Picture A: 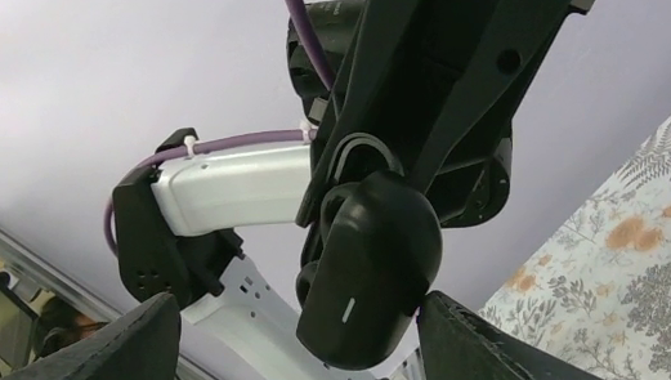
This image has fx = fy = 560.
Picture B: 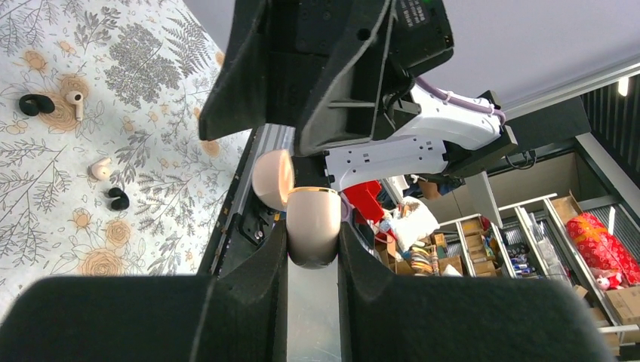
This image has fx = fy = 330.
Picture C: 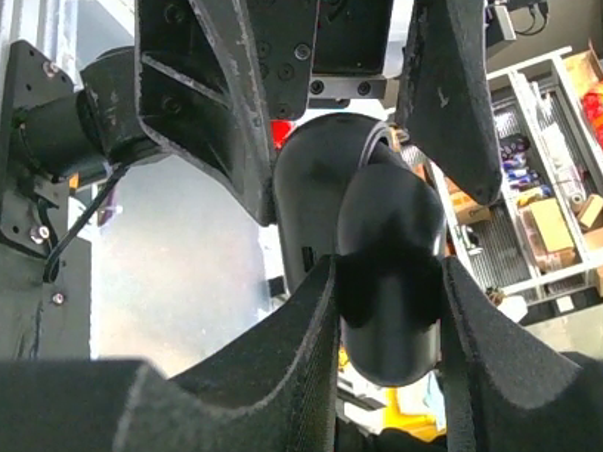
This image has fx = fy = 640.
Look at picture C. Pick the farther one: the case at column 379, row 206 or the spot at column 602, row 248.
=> the spot at column 602, row 248
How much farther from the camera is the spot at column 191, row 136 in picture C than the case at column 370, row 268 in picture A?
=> 7.0 cm
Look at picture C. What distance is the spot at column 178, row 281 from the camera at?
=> about 73.7 cm
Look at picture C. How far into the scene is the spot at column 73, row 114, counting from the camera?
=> about 53.6 cm
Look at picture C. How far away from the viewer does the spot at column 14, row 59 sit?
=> about 57.9 cm
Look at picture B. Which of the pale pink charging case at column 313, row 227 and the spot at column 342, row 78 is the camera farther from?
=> the spot at column 342, row 78
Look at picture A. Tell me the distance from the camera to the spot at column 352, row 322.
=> about 14.9 cm
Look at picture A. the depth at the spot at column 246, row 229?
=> about 81.4 cm
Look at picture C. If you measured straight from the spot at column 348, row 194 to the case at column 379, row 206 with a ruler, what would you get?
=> about 0.8 cm
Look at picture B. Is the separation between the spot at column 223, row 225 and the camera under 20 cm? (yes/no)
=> no
